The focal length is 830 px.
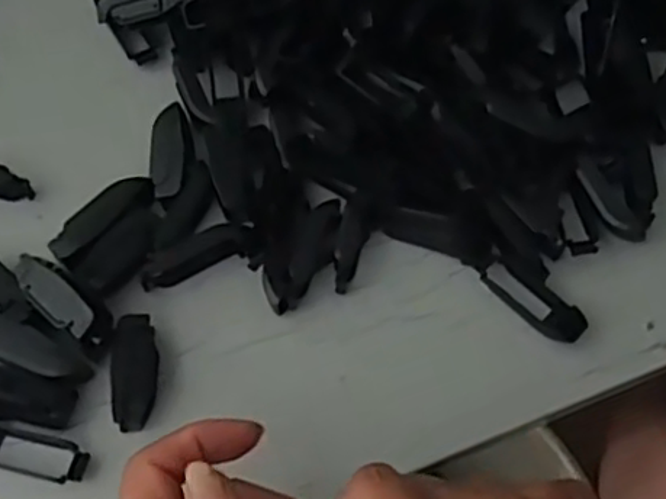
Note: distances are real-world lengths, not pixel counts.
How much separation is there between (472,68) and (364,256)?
0.110m

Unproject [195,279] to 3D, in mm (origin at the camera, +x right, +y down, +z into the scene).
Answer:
(-65, 14, 391)

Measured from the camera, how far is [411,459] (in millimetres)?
360

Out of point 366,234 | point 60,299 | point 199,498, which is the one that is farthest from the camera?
point 366,234

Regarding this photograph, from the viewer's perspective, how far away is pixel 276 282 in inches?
14.62

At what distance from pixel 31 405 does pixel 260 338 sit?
100 millimetres

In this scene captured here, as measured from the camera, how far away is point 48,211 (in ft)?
1.332

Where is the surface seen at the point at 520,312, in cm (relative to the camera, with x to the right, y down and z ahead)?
(8.5, 2.9, 37.5)

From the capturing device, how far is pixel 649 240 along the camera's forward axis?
1.292 ft

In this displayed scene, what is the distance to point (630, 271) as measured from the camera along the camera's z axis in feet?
1.267

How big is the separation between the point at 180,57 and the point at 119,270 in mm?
126

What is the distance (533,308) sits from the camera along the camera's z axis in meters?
0.375

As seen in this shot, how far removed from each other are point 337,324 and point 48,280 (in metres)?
0.127

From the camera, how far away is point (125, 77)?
44.6cm

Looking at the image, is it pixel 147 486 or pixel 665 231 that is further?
pixel 665 231

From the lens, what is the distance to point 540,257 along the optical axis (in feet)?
1.247

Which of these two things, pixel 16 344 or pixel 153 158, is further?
pixel 153 158

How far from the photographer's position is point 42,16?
47.1cm

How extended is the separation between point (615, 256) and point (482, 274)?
66 mm

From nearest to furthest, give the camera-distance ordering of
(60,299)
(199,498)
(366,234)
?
(199,498) < (60,299) < (366,234)

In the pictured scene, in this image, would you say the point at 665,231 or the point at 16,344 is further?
the point at 665,231

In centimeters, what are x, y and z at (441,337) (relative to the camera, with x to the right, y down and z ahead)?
(5.0, 4.0, 37.7)

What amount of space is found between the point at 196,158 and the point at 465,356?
0.523ft
